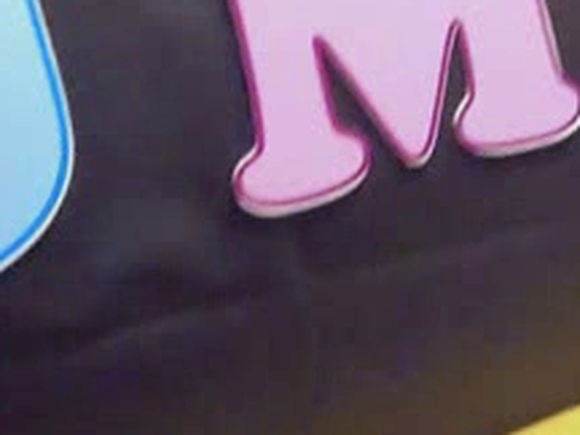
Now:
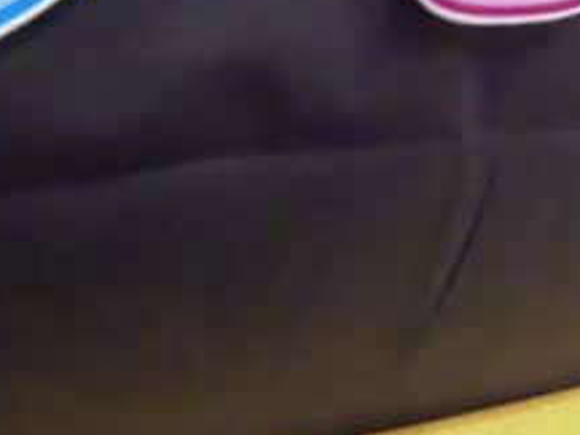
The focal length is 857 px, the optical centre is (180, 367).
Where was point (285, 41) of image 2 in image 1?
[173, 246]
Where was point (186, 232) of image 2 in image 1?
[136, 374]
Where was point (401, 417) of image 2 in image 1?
out of view
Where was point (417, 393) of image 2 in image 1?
out of view
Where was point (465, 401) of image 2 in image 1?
out of view
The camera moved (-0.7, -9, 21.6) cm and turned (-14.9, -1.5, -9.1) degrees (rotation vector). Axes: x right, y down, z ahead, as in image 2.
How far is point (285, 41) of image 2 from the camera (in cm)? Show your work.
Match in image 1: (173, 246)
Lens distortion: too large to triangulate
Depth by eye ≈ 33.8 cm
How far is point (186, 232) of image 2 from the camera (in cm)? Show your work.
Match in image 1: (136, 374)
Lens distortion: too large to triangulate
Depth by eye ≈ 40.6 cm
